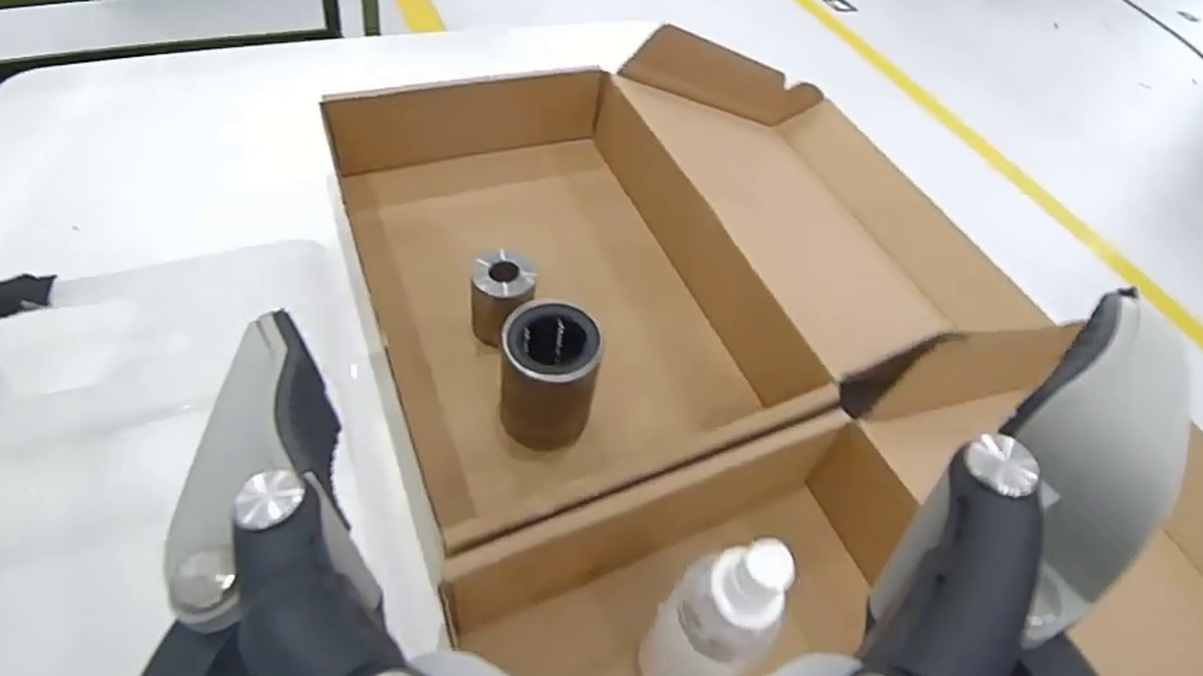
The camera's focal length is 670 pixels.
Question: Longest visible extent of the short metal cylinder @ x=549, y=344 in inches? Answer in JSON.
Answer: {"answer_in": 3.2}

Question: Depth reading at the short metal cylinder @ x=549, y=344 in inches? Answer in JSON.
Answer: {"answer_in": 13.8}

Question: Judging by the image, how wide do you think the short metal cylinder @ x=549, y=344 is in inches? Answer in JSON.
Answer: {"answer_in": 1.8}

